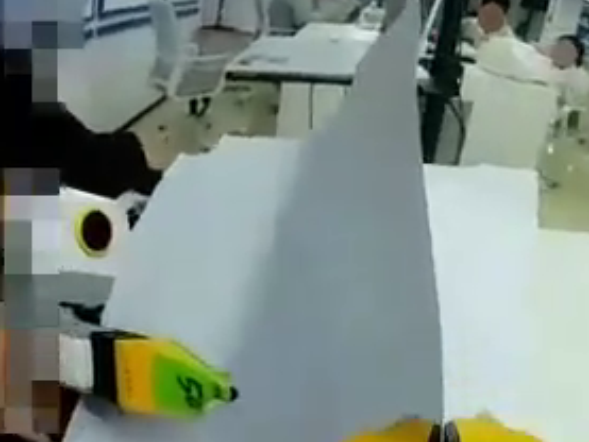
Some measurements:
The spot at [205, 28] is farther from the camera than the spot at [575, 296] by 3.65m.
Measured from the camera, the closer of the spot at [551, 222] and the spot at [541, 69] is the spot at [541, 69].
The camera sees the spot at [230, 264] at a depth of 0.21m.
